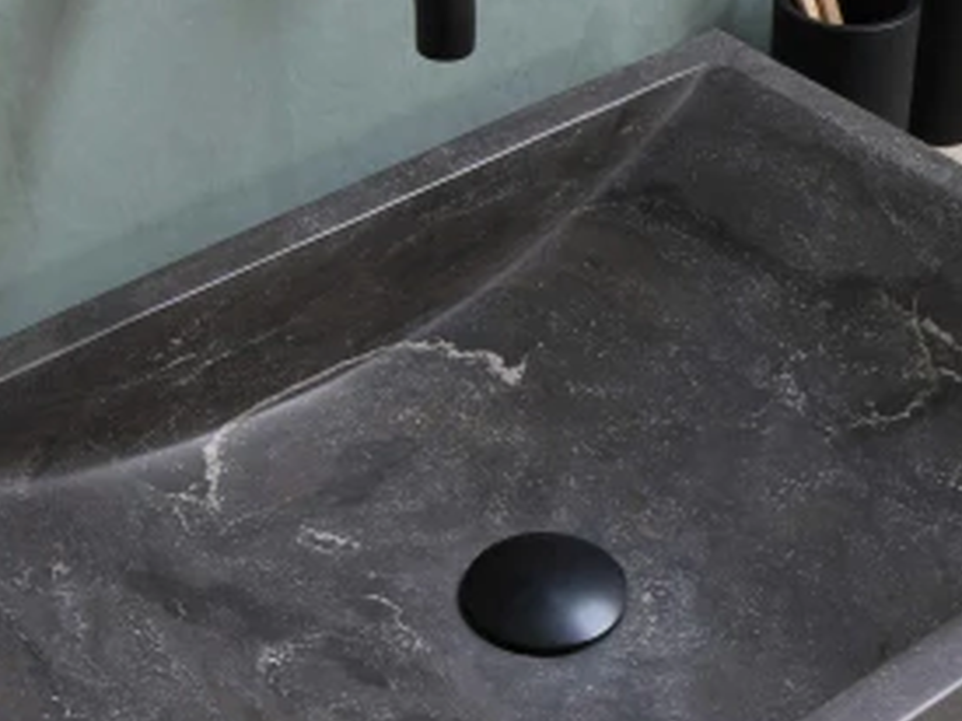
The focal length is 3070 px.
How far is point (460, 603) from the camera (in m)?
1.134
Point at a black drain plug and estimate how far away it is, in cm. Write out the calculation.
Location: (543, 593)
Edges: (463, 596), (627, 593)
Apparent size = √((627 − 463)² + (596 − 593)²) = 164 px
Physical size ≈ 6.0 cm
Distance from the camera = focal length × physical size ÷ apparent size = 3070 × 6.0 ÷ 164 = 112.3 cm
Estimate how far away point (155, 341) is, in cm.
114.8
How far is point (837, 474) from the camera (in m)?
1.176
